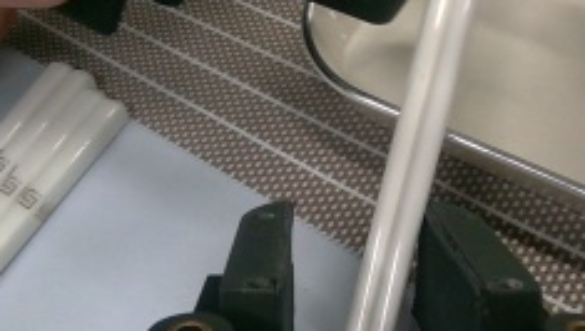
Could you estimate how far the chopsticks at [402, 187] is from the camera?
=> 3.4 in.
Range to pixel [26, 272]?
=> 5.3 in.
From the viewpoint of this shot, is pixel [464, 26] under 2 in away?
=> No.
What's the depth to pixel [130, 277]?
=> 5.1 in.
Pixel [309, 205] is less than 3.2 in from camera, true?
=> No.
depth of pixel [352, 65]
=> 5.8 in.
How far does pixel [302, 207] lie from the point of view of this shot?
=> 5.1 in.
